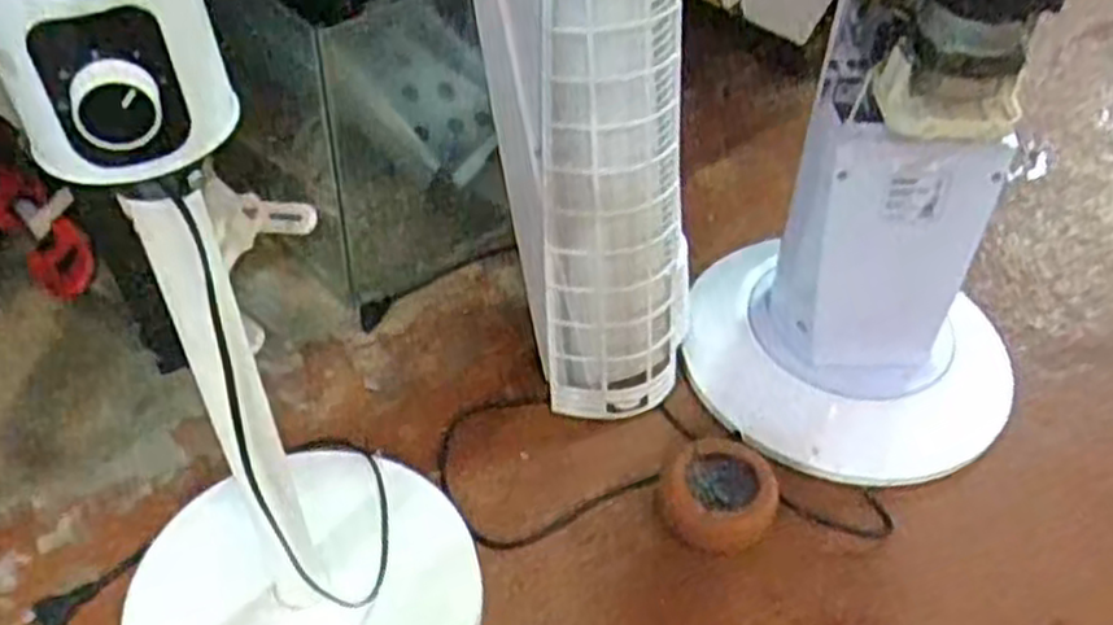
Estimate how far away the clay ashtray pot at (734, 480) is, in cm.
90.8
